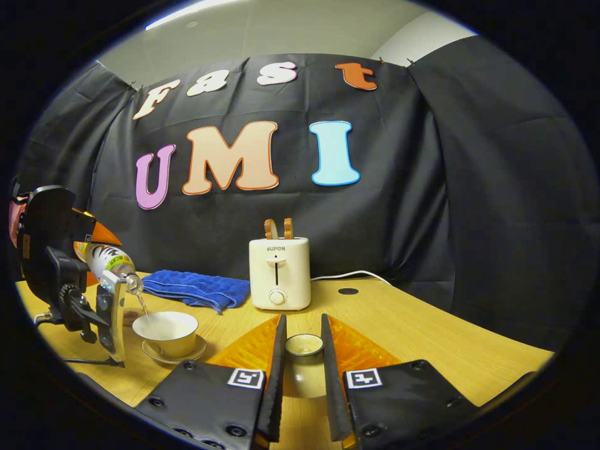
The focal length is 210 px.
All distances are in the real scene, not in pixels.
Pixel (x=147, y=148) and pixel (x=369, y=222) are 111 centimeters apart.
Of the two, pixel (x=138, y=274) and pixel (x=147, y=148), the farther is pixel (x=147, y=148).
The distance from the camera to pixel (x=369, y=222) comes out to 66 centimeters.
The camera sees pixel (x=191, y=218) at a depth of 72 centimeters.
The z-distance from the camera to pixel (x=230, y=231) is 72 centimeters.
